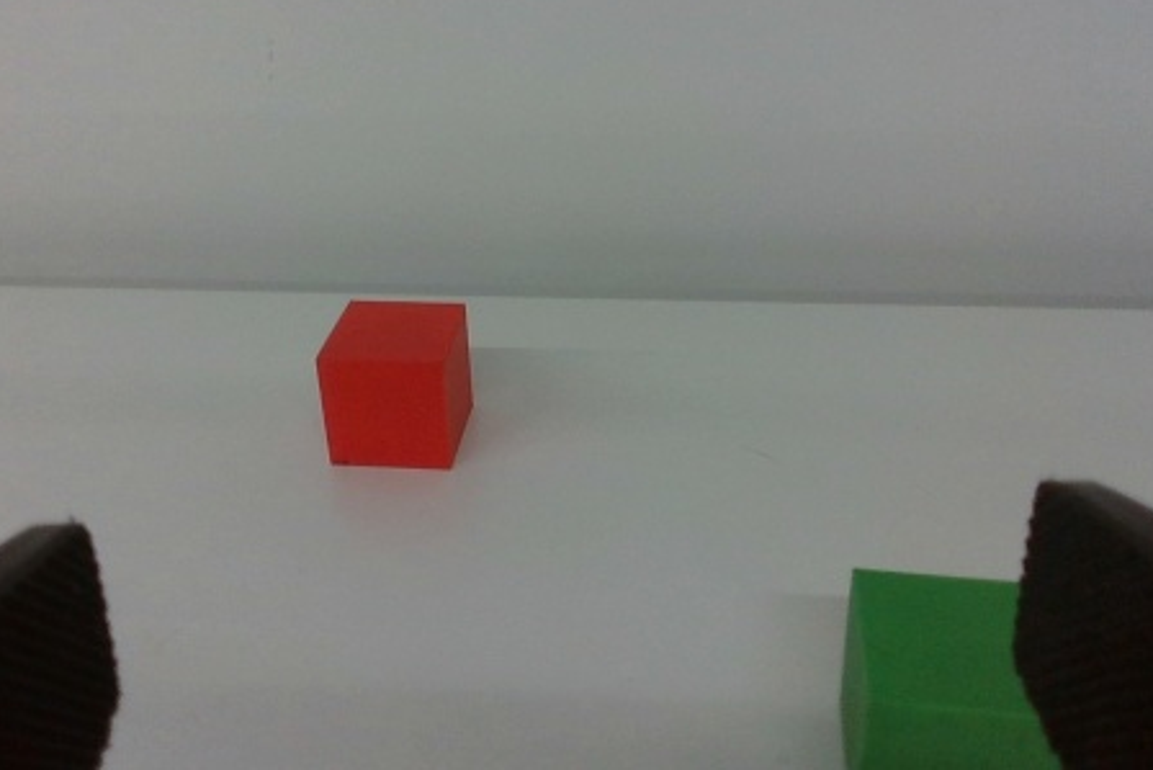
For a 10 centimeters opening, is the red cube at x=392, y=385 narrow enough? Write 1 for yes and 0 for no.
1

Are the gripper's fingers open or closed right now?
The gripper is open, with its two dark fingers spread wide apart.

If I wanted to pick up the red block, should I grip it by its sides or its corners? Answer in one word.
Sides

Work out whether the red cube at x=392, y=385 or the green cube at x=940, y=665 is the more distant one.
The red cube.

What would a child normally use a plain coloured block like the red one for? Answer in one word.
Stacking

